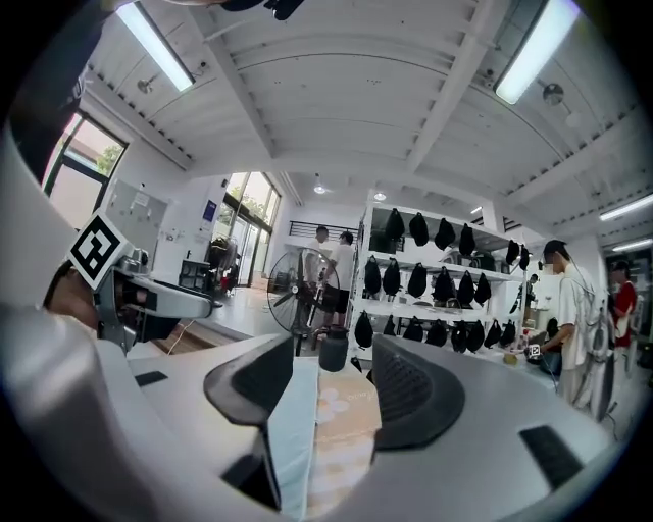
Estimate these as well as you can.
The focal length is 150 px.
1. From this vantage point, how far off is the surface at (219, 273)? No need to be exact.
around 328 cm
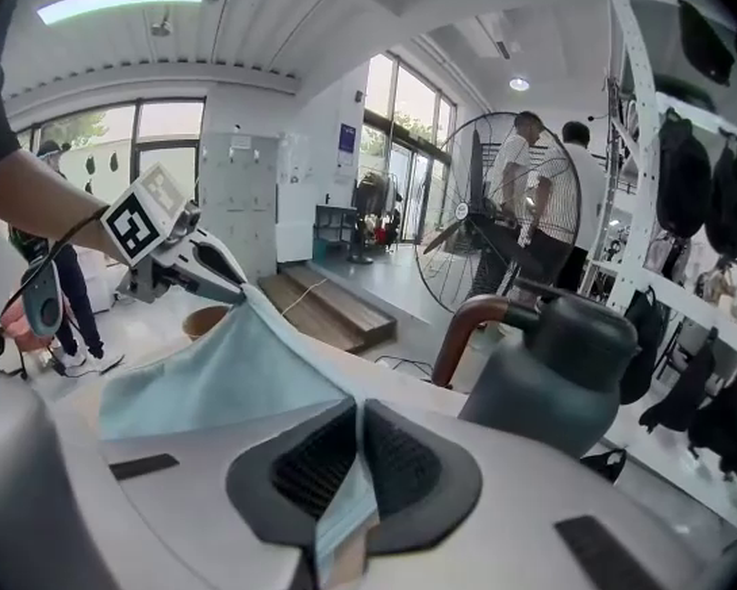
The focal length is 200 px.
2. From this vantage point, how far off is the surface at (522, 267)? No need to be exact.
around 54 cm
